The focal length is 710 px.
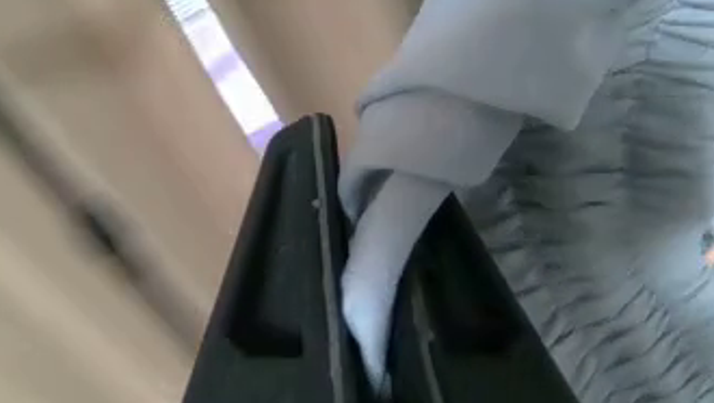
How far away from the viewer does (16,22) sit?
0.649 metres

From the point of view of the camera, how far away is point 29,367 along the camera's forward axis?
42.60 inches

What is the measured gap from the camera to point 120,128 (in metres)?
0.760

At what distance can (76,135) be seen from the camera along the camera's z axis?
0.763m

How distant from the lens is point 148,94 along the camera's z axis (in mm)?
757

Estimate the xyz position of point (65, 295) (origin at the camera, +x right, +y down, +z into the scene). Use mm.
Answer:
(-425, 137, 984)

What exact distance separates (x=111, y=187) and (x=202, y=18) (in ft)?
0.835

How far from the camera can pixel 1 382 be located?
1.089 m

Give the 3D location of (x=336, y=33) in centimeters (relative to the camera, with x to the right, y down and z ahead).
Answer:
(-2.6, -19.0, 78.6)

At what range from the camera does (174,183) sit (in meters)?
0.847

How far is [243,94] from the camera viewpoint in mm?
809

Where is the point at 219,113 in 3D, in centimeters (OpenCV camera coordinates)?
(-16.2, -10.2, 79.9)

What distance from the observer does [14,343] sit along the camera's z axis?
1.034m
